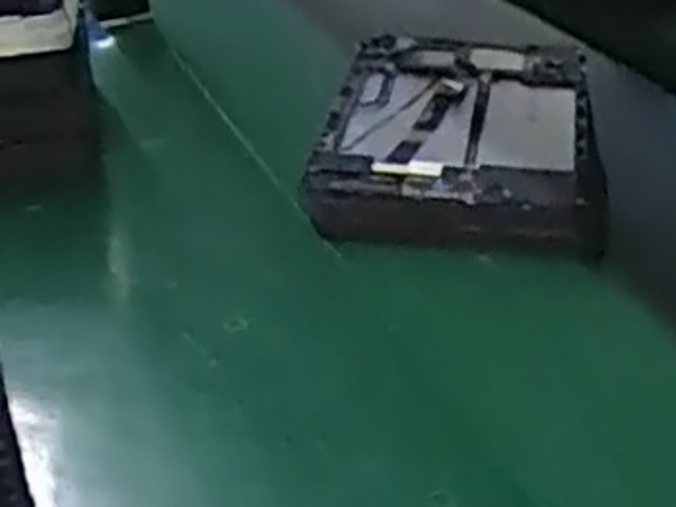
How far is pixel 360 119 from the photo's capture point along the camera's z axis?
72.4cm

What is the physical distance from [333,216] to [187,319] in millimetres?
128

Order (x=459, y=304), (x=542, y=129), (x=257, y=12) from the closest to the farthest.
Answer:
(x=459, y=304)
(x=542, y=129)
(x=257, y=12)

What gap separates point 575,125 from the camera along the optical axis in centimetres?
69.9

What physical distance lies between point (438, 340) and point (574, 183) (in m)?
0.134

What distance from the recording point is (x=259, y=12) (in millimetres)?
1029

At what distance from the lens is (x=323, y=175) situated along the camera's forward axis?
64.6cm

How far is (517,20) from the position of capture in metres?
1.013

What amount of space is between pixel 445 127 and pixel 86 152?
21.6cm

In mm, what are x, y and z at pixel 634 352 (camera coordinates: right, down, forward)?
(136, 46, 553)

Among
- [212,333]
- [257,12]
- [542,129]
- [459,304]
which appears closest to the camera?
[212,333]

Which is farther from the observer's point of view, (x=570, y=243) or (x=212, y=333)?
(x=570, y=243)

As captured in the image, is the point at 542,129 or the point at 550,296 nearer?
the point at 550,296

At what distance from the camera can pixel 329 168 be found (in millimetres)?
656

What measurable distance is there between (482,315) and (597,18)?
53.0 cm

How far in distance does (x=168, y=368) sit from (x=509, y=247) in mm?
214

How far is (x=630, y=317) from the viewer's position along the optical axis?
58.1 centimetres

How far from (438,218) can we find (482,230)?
0.025m

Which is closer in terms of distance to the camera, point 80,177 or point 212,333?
point 212,333

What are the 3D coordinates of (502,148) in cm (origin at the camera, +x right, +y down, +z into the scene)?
(9.5, -6.1, 69.2)

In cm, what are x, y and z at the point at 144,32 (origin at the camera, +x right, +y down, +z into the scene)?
(-14.5, -16.6, 86.6)

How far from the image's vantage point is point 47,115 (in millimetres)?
644

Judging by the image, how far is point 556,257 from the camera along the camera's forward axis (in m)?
0.630
